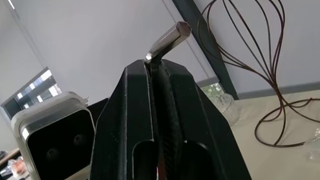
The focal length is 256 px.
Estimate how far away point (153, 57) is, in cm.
8.9
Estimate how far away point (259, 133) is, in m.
0.512
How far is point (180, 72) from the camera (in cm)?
8.0
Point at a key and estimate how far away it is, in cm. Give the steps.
Position in the image: (169, 41)
Edge pixels: (145, 58), (188, 25)
Apparent span = sqrt((188 - 145)**2 + (58 - 25)**2) = 54 px
Physical span ~ 1.9 cm
Depth = focal length * physical span / apparent span = 256 * 1.9 / 54 = 9.0 cm
